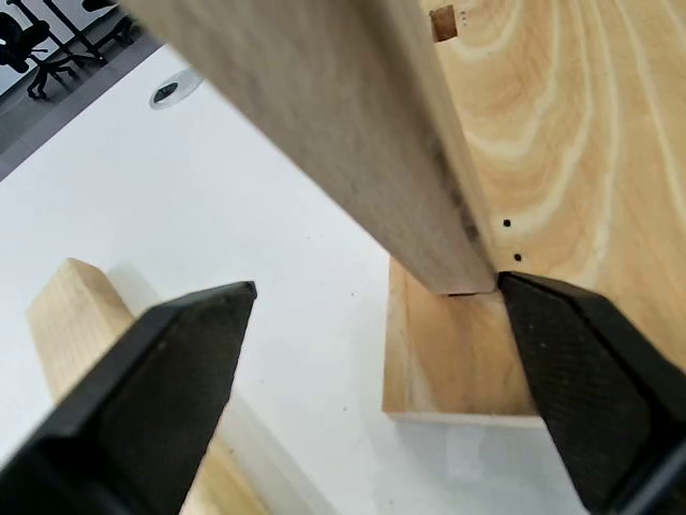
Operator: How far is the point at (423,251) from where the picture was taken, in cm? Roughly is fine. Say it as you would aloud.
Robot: eight centimetres
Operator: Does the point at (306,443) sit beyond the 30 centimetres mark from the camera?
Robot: no
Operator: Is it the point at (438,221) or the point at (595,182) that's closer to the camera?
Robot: the point at (438,221)
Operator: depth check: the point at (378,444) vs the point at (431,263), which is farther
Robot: the point at (378,444)
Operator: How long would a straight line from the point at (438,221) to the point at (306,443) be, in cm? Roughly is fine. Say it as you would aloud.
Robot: nine centimetres
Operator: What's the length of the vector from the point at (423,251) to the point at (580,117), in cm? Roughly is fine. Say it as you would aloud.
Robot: nine centimetres
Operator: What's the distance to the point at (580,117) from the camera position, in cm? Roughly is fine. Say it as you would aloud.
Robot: twelve centimetres
